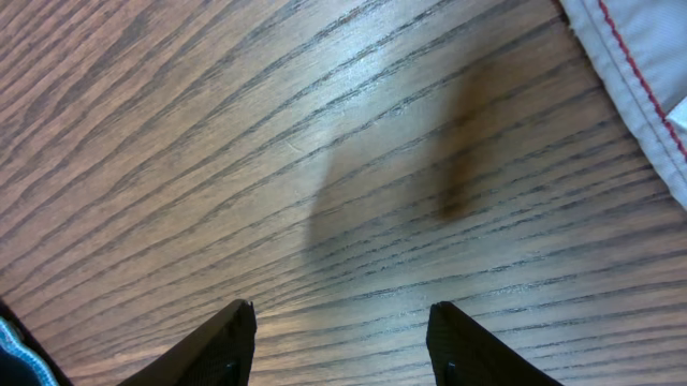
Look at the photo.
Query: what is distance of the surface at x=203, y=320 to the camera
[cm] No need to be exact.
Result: I'd estimate 16 centimetres.
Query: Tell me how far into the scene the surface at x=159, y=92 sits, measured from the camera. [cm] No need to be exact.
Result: Approximately 12 centimetres.
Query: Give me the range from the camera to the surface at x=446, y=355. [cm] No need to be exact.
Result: Maybe 8 centimetres.
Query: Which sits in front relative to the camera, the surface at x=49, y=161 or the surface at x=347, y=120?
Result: The surface at x=347, y=120 is closest.
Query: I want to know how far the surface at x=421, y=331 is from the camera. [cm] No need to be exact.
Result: Approximately 13 centimetres.
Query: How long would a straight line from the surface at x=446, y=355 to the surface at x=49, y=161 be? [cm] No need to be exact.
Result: 17 centimetres or so.
